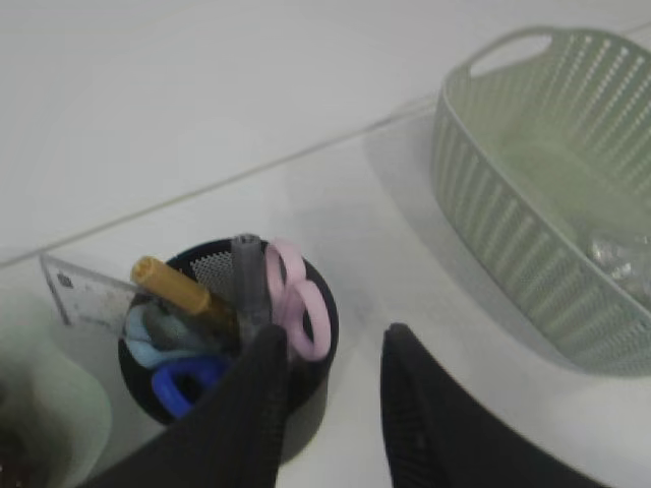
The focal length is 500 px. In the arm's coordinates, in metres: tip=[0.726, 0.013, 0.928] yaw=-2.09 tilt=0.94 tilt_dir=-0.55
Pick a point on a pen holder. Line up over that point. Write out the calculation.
Pen holder: pixel (305, 390)
Where the gripper would land: (316, 464)
Offset right in the image ≈ -0.007 m
Offset up in the image ≈ 0.011 m
Image right, in the arm's axes = (cos(yaw), sin(yaw)) = (cos(-2.09), sin(-2.09)) = (-0.496, -0.868)
Image up, in the arm's axes = (-sin(yaw), cos(yaw)) = (0.868, -0.496)
Move = offset right × image right + offset up × image up = -0.007 × (-0.496, -0.868) + 0.011 × (0.868, -0.496) = (0.013, 0.001) m
Goal = tip + move = (0.726, 0.013) + (0.013, 0.001) = (0.739, 0.014) m
Length of the move = √(0.013² + 0.001²) = 0.013 m
Already lined up (within 0.02 m)? 0.013 < 0.02, so yes
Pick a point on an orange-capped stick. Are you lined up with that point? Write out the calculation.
Orange-capped stick: pixel (173, 291)
Where the gripper would land: (316, 464)
Offset right in the image ≈ -0.059 m
Offset up in the image ≈ 0.046 m
Image right, in the arm's axes = (cos(yaw), sin(yaw)) = (cos(-2.09), sin(-2.09)) = (-0.496, -0.868)
Image up, in the arm's axes = (-sin(yaw), cos(yaw)) = (0.868, -0.496)
Move = offset right × image right + offset up × image up = -0.059 × (-0.496, -0.868) + 0.046 × (0.868, -0.496) = (0.069, 0.028) m
Goal = tip + move = (0.726, 0.013) + (0.069, 0.028) = (0.795, 0.041) m
Length of the move = √(0.069² + 0.028²) = 0.074 m
Lined up (within 0.02 m)? 0.074 ≥ 0.02, so no
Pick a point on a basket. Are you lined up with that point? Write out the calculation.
Basket: pixel (508, 203)
Where the gripper would land: (316, 464)
Offset right in the image ≈ 0.095 m
Offset up in the image ≈ 0.114 m
Image right, in the arm's axes = (cos(yaw), sin(yaw)) = (cos(-2.09), sin(-2.09)) = (-0.496, -0.868)
Image up, in the arm's axes = (-sin(yaw), cos(yaw)) = (0.868, -0.496)
Move = offset right × image right + offset up × image up = 0.095 × (-0.496, -0.868) + 0.114 × (0.868, -0.496) = (0.052, -0.139) m
Goal = tip + move = (0.726, 0.013) + (0.052, -0.139) = (0.778, -0.126) m
Length of the move = √(0.052² + (-0.139)²) = 0.148 m
Lined up (within 0.02 m)? 0.148 ≥ 0.02, so no
